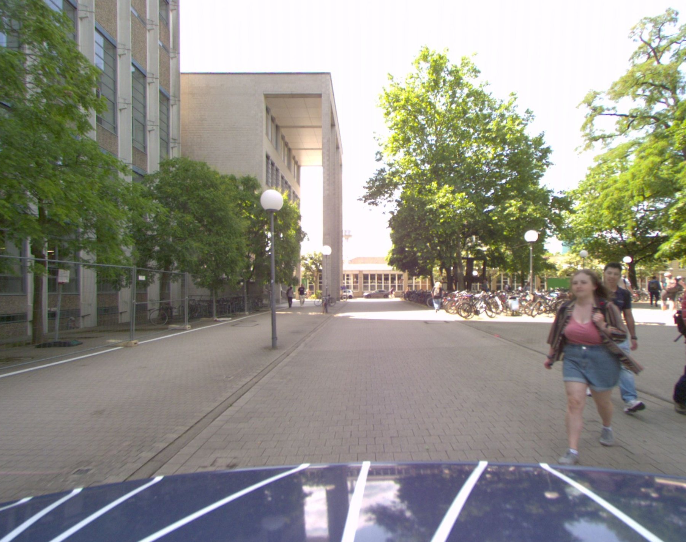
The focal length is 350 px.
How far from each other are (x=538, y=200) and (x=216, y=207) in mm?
20818

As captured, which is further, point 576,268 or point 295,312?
point 576,268

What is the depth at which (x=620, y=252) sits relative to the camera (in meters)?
34.9

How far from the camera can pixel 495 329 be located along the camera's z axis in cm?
1165

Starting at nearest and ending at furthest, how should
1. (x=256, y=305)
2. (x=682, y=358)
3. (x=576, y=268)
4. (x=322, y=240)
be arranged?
(x=682, y=358) → (x=256, y=305) → (x=322, y=240) → (x=576, y=268)

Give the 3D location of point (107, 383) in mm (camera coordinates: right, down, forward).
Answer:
(-4004, 1930, 6137)

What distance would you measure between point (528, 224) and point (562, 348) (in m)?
23.8

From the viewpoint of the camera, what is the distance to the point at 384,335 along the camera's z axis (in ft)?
37.2

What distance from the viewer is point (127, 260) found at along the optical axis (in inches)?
430

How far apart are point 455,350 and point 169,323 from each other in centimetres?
1276

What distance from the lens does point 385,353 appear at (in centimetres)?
831

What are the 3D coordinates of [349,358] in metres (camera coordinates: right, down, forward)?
(0.18, 2.05, 8.01)

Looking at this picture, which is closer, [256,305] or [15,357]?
[15,357]

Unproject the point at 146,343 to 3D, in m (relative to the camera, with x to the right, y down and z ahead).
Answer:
(-5.54, 2.09, 10.18)

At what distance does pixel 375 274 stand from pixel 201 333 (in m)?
61.8

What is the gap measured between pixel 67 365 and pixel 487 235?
101 feet

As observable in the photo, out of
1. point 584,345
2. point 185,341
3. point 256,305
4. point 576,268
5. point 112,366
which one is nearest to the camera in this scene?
point 584,345

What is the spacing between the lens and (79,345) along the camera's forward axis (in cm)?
1064

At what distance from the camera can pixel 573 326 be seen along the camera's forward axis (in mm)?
2947

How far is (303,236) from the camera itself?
2539 centimetres

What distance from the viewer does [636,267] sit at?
43486mm

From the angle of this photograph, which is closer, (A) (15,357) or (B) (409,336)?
(A) (15,357)

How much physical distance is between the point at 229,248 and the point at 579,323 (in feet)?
44.4
